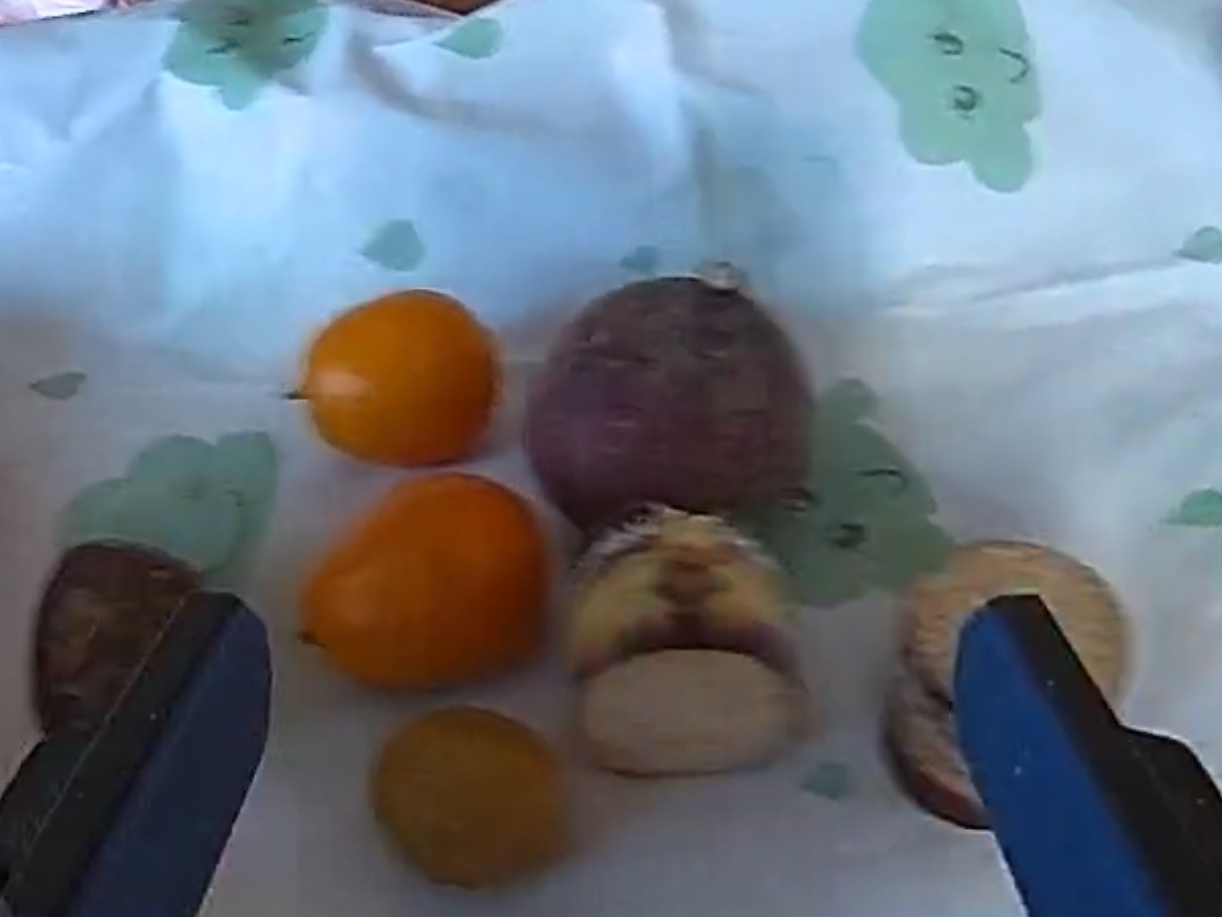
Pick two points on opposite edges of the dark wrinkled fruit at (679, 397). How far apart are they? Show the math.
Real size ≈ 4.8 cm
Edges: (527, 415), (808, 383)
Size in pixels = √((808 − 527)² + (415 − 383)²) = 283 px
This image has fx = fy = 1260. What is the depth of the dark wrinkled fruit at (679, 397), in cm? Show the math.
Depth = focal length × real size ÷ size in pixels = 1260 × 4.8 ÷ 283 = 21.4 cm
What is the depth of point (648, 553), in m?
0.179
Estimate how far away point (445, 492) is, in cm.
19.9
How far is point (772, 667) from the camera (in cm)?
16.7
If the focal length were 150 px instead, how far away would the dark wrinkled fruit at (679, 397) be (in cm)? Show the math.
Depth = focal length × real size ÷ size in pixels = 150 × 4.8 ÷ 283 = 2.5 cm
